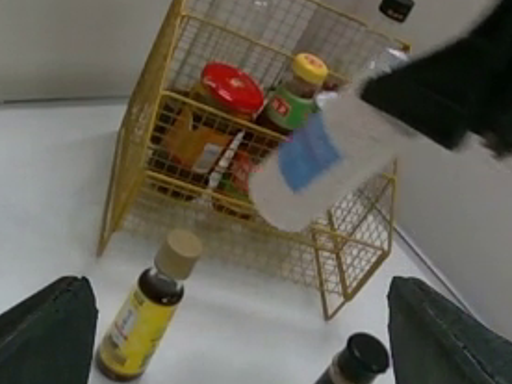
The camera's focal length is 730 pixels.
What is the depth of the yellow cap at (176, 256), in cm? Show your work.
True span ≈ 3.5 cm
Endpoints: (167, 275), (190, 232)
Apparent span = √((190 − 167)² + (275 − 232)²) = 49 px
Distance = focal length × true span ÷ apparent span = 730 × 3.5 ÷ 49 = 52.1 cm
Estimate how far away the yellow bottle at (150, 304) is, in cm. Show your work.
True span ≈ 3.5 cm
Endpoints: (130, 294), (171, 316)
Apparent span = √((171 − 130)² + (316 − 294)²) = 47 px
Distance = focal length × true span ÷ apparent span = 730 × 3.5 ÷ 47 = 54.4 cm
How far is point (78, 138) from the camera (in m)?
0.797
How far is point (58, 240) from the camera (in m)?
0.675
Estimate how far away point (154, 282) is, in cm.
53.2
